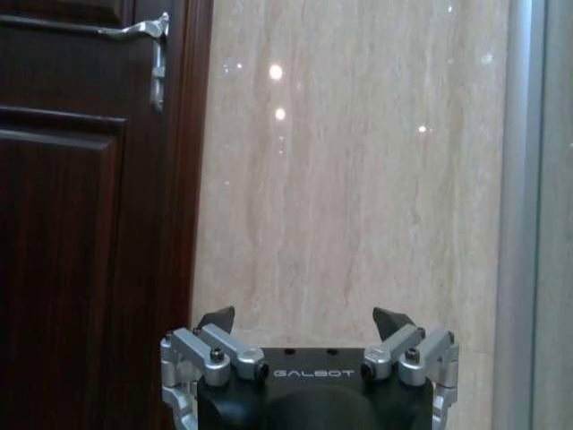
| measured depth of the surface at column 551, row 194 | 404 millimeters |
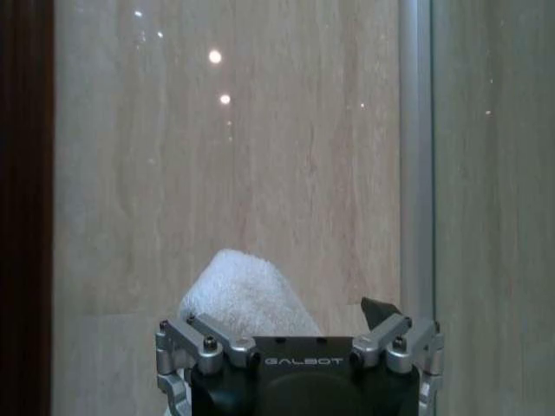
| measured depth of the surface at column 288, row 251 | 392 millimeters |
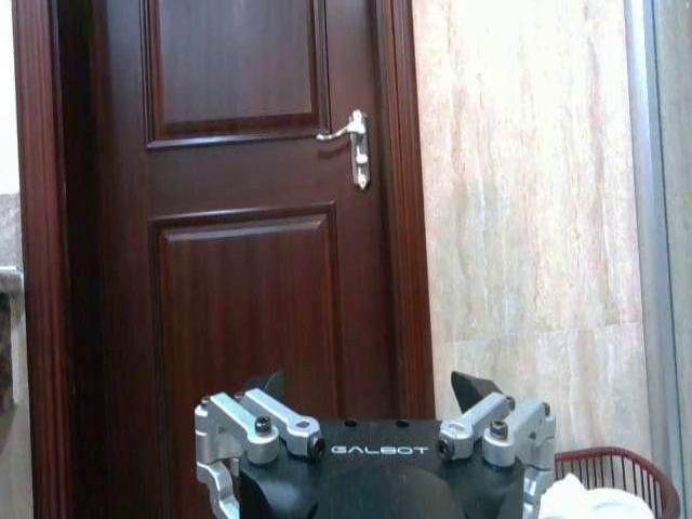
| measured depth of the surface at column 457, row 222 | 734 millimeters |
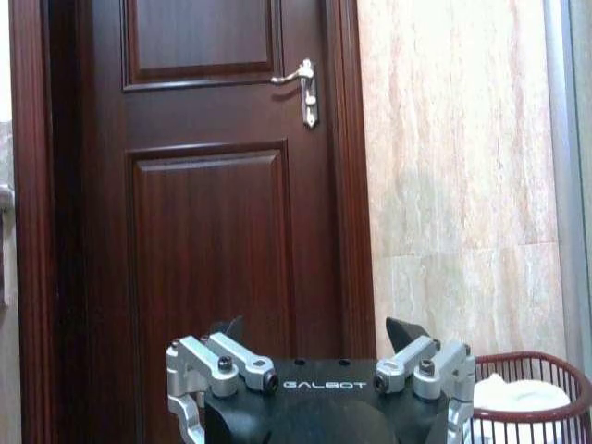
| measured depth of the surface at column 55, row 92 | 698 millimeters |
